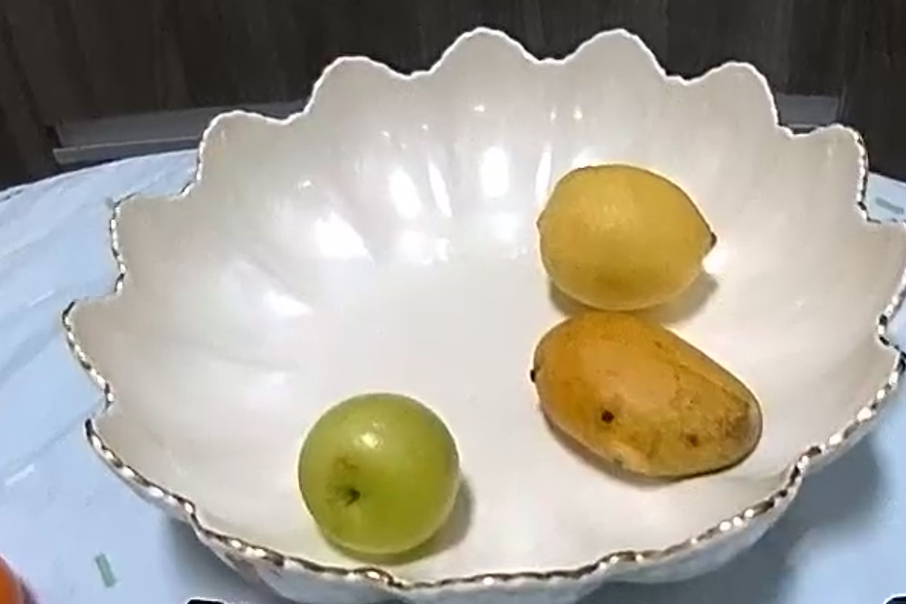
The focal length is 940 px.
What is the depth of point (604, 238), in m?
0.330
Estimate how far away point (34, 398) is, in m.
0.352
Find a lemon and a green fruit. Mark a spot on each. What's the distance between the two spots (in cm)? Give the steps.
Lemon: pixel (621, 231), depth ≈ 32.9 cm
Green fruit: pixel (375, 472), depth ≈ 26.4 cm
Offset in the image plane ≈ 10.7 cm
Depth offset = 32.9 - 26.4 = 6.5 cm
Distance = √(offset in the image plane² + depth offset²) = √(10.7² + 6.5²) = 12.5 cm
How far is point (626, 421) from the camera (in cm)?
28.7
